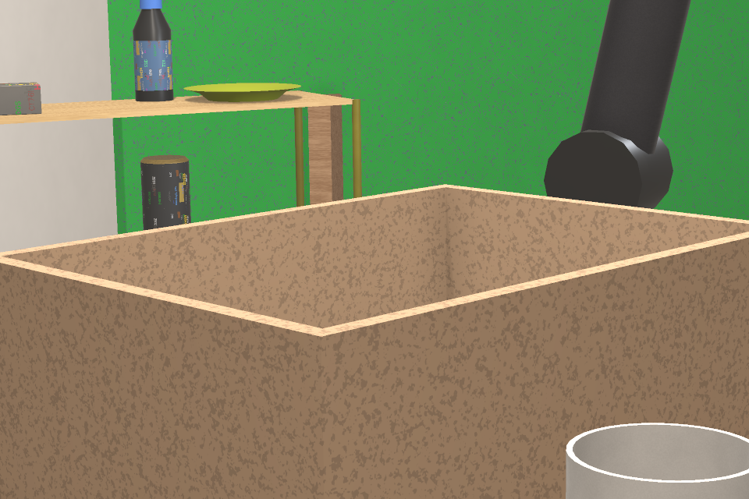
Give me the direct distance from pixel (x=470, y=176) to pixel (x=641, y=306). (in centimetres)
That's roughly 307.1 cm.
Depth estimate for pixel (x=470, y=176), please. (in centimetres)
Depth: 393.0 cm.
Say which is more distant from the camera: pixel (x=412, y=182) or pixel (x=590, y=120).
The farther one is pixel (x=412, y=182).
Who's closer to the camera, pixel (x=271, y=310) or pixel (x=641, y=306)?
Pixel (x=641, y=306), I think.
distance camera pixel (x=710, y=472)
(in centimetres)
Estimated at 76.2 cm.
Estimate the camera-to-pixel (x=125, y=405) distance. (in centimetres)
Close to 81.9 cm.
